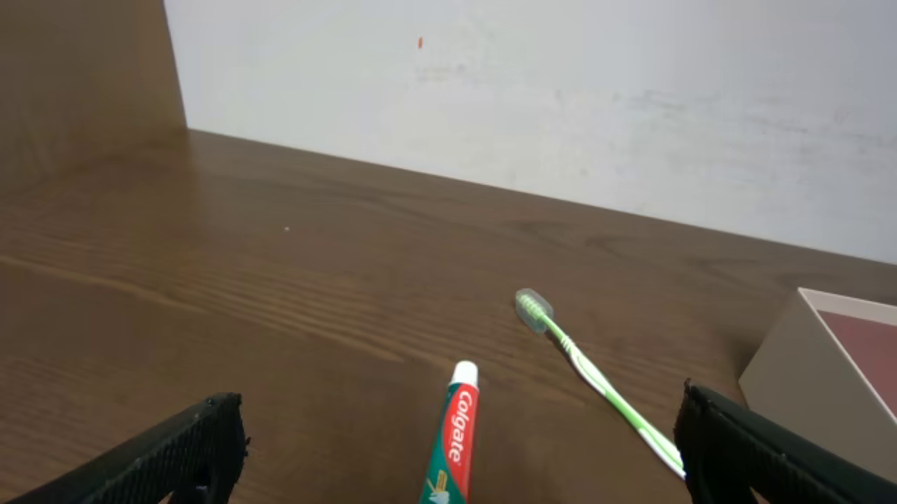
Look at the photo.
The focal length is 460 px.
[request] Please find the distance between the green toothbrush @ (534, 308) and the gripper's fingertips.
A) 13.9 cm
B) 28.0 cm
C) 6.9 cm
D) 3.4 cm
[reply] B) 28.0 cm
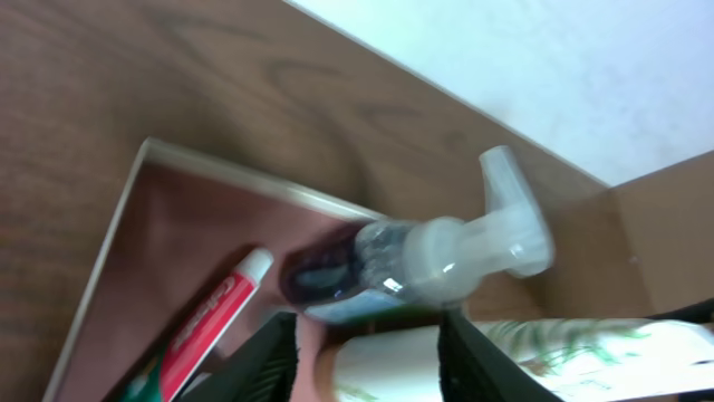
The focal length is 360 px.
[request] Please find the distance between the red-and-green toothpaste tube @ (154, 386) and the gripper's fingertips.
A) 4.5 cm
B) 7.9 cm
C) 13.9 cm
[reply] C) 13.9 cm
